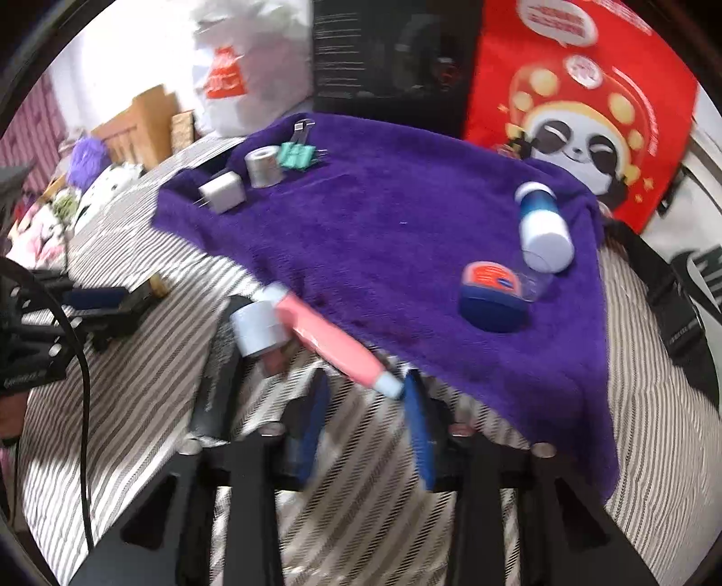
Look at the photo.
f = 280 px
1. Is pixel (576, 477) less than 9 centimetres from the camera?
Yes
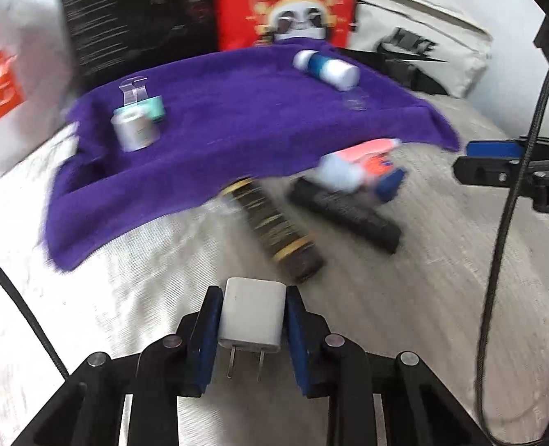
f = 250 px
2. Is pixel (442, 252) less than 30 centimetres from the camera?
Yes
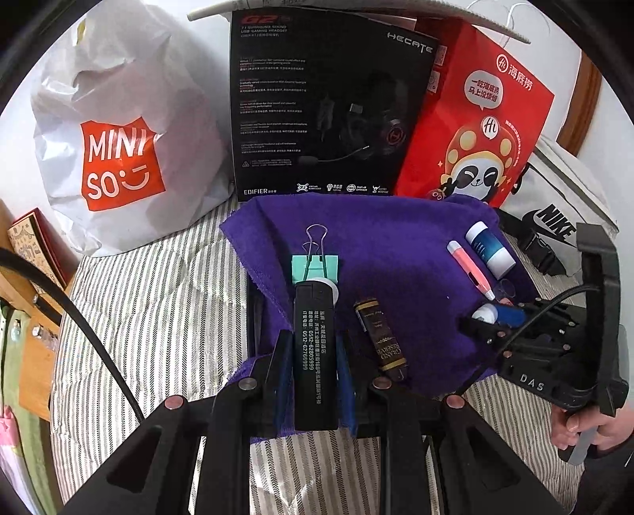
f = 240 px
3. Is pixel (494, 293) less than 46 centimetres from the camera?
Yes
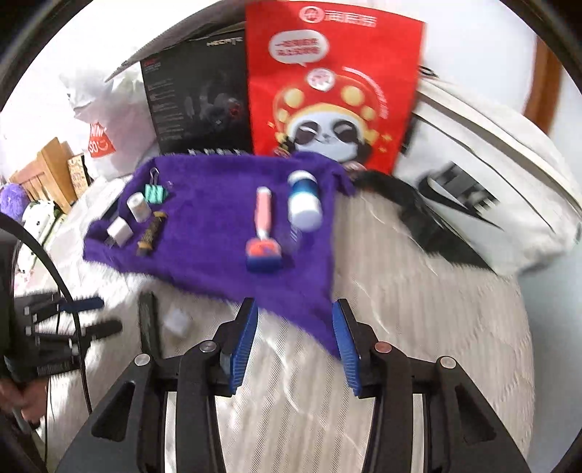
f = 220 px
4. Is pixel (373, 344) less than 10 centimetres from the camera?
Yes
